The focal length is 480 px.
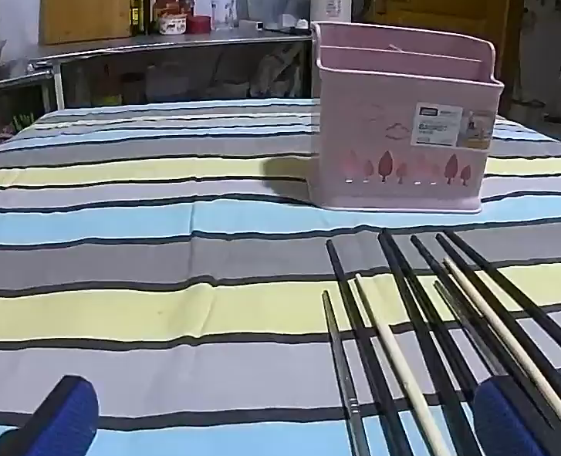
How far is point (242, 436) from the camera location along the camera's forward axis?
7.19 inches

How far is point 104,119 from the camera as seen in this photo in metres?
0.601

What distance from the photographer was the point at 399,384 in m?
0.210

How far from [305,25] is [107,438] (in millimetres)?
1586

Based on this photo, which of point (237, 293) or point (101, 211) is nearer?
point (237, 293)

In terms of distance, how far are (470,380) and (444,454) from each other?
4.9 centimetres

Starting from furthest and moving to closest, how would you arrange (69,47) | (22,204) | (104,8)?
1. (104,8)
2. (69,47)
3. (22,204)

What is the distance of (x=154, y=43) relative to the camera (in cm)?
126.5

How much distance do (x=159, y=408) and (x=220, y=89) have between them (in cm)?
166.1

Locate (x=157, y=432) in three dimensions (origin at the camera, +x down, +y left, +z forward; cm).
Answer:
(8.5, 5.2, 18.2)

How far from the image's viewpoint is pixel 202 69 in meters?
1.691

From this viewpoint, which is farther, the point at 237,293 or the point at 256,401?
the point at 237,293

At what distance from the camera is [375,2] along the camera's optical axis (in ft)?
5.259

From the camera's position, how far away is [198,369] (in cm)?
21.6

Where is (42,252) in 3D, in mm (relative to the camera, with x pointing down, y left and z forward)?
(16, 163, 297)

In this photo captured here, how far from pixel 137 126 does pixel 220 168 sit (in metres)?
0.170

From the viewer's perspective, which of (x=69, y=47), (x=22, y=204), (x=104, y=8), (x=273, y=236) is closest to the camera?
(x=273, y=236)

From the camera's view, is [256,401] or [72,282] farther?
[72,282]

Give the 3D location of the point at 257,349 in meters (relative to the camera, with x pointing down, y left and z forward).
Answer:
(0.060, 0.011, 0.229)

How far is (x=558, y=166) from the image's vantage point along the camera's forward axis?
47.2 centimetres

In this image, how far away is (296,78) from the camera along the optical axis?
184.1 centimetres

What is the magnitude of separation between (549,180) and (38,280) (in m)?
0.469

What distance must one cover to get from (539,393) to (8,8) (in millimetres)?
1790
